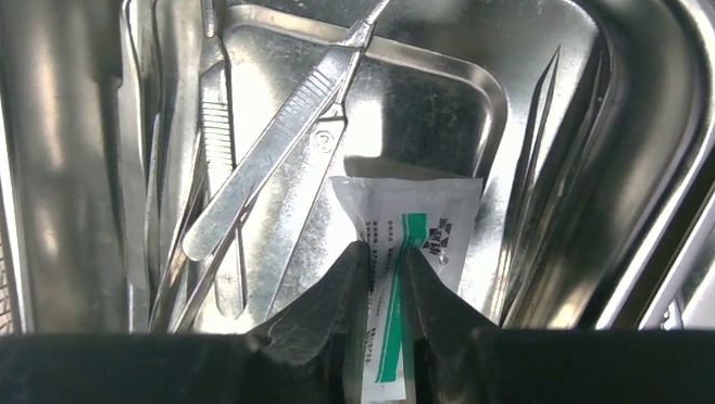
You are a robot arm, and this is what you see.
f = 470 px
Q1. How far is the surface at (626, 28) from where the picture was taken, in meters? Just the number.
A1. 0.11

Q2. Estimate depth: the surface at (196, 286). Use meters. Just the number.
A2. 0.19

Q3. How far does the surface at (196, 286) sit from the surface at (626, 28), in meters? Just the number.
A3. 0.17

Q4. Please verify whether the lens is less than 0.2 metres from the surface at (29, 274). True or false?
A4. True.

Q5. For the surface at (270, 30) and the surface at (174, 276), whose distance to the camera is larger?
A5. surface at (174, 276)

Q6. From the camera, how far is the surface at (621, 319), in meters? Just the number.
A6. 0.11

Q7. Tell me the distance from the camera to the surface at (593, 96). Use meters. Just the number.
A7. 0.13

